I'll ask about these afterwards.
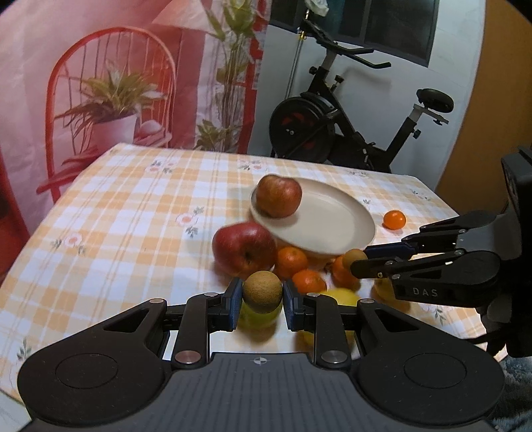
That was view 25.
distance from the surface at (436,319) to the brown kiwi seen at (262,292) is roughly 265 mm
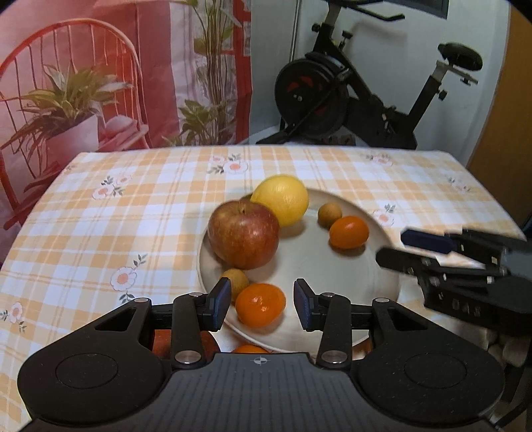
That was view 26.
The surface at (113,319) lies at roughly 76 mm from the camera.
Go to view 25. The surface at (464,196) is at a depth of 740 mm.
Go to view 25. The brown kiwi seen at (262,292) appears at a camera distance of 142 mm.
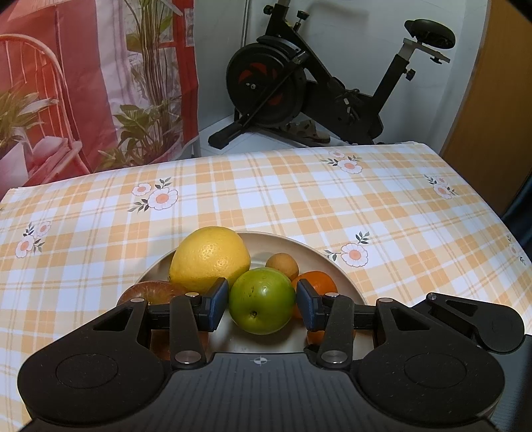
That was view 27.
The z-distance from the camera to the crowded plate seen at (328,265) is 204 mm.
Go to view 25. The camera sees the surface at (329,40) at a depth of 1108 mm.
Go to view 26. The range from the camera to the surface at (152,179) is 351 mm.
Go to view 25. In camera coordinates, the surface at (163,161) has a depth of 481 mm.
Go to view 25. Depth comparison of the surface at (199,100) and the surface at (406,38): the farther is the surface at (406,38).
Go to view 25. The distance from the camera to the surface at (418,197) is 545 mm.
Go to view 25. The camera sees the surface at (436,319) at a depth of 248 mm.
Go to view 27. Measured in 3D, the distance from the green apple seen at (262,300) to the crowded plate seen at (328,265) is 88 mm.
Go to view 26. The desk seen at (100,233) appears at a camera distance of 269 mm.
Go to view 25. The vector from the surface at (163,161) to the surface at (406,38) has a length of 1682 mm.
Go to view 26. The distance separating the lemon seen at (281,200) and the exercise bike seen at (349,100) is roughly 1141 mm.
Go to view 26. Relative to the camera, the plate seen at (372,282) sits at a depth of 226 mm.
